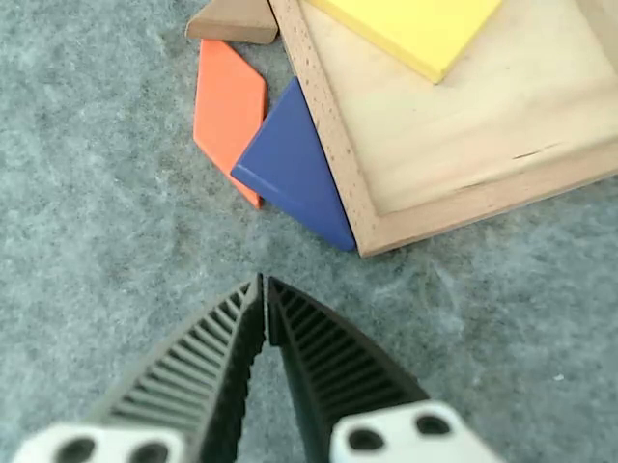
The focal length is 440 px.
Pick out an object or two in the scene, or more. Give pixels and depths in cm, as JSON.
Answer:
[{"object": "brown triangle", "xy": [235, 18], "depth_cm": 15.1}, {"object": "dark blue triangle", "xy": [290, 164], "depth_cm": 13.5}, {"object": "orange parallelogram", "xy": [229, 116], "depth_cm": 14.8}]

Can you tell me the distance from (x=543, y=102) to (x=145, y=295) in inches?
5.50

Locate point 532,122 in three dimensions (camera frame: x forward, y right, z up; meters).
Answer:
(0.139, 0.073, 0.033)

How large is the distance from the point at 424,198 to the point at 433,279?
2.5 cm

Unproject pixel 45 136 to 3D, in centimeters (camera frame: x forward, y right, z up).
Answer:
(15.1, -8.6, 3.1)

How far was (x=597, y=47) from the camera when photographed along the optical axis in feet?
0.463

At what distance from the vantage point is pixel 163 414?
0.079 metres

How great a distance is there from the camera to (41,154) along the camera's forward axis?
149 millimetres

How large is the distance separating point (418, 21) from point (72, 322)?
0.478 feet

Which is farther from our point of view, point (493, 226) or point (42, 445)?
point (493, 226)

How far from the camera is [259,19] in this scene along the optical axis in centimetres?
15.1

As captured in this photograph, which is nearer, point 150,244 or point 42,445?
point 42,445

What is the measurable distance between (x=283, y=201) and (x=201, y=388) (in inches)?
2.54

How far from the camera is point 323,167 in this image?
0.135 m

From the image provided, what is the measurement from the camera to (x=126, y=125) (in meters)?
0.150

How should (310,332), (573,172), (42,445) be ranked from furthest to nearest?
(573,172), (310,332), (42,445)

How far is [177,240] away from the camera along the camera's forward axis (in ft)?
0.464

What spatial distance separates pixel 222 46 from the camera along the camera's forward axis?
6.03 inches
